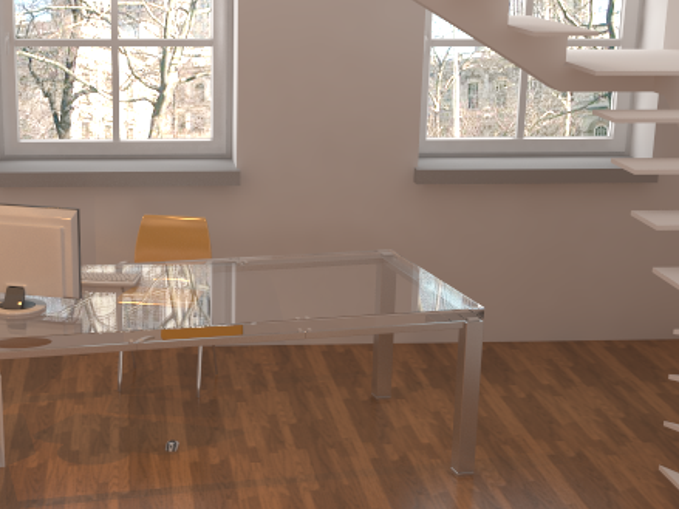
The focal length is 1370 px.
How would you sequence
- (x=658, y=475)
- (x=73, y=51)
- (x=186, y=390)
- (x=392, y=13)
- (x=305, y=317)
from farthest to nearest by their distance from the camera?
1. (x=73, y=51)
2. (x=392, y=13)
3. (x=186, y=390)
4. (x=658, y=475)
5. (x=305, y=317)

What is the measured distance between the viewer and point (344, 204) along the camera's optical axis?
24.9ft

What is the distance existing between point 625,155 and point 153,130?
3201 mm

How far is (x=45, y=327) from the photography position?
209 inches

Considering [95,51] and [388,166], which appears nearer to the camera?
[388,166]

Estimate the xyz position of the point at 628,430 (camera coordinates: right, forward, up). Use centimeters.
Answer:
(135, 654, -83)

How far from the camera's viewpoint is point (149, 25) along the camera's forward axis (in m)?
9.26

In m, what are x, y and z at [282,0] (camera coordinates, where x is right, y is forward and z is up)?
(-0.31, 7.28, 1.32)

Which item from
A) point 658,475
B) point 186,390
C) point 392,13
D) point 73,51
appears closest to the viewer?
point 658,475

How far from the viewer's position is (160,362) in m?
7.32

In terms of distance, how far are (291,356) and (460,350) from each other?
72.6 inches

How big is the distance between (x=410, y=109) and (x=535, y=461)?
2250mm

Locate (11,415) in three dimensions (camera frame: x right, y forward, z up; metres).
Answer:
(-1.57, 6.45, -0.77)

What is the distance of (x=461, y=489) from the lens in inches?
227

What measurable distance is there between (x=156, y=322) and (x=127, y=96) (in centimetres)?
422

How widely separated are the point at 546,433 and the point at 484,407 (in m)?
0.42

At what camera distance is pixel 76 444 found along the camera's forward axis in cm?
611

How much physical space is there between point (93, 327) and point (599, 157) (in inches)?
148

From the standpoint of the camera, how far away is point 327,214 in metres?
7.58

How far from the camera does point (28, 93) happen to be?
364 inches

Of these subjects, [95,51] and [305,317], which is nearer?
[305,317]

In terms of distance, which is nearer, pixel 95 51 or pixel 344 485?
pixel 344 485

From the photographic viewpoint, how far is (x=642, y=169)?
598cm
